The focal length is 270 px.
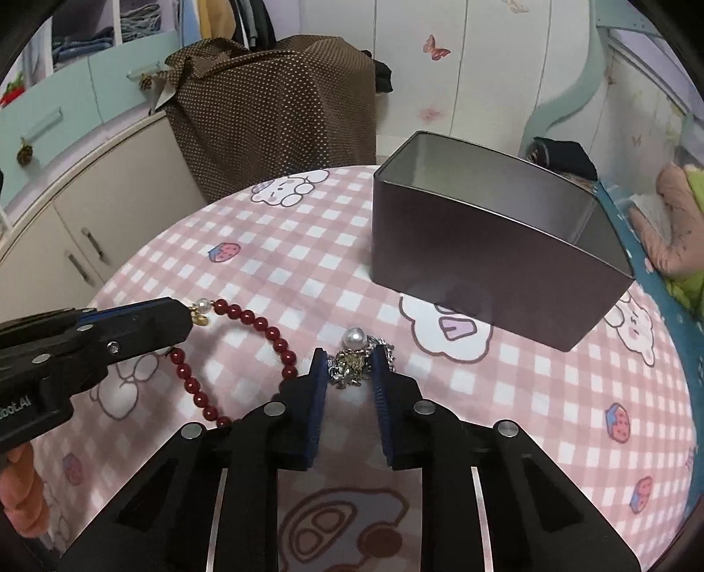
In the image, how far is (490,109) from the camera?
95.4cm

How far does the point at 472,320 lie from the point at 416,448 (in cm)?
10.1

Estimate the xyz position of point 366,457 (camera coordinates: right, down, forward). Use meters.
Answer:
(0.009, 0.072, 0.103)

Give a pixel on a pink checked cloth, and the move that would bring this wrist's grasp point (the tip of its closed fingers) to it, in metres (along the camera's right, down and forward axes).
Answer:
(308, 246), offset (-0.028, -0.070, 0.060)

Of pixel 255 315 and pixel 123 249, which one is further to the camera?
pixel 123 249

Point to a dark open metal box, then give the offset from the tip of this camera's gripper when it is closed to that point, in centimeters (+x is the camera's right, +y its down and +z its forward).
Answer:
(493, 233), offset (6.3, -6.2, -2.5)

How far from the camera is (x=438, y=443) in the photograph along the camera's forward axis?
61 millimetres

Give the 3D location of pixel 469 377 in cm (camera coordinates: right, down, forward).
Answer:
(6.3, 4.3, 12.5)

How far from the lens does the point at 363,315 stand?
15.2cm

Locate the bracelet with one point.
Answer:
(264, 327)

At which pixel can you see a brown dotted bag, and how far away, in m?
(273, 110), 0.534 m

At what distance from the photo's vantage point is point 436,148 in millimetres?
169

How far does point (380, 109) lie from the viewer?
1122 millimetres

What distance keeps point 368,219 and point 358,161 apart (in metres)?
0.74

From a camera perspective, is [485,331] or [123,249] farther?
[123,249]

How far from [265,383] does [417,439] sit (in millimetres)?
84

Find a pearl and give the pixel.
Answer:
[354, 338]

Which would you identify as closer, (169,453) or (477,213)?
(169,453)

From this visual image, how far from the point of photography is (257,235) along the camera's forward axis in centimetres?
20.1

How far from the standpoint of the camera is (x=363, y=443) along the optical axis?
0.11 m

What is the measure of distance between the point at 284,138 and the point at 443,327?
1.907 feet

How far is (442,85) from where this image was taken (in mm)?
944
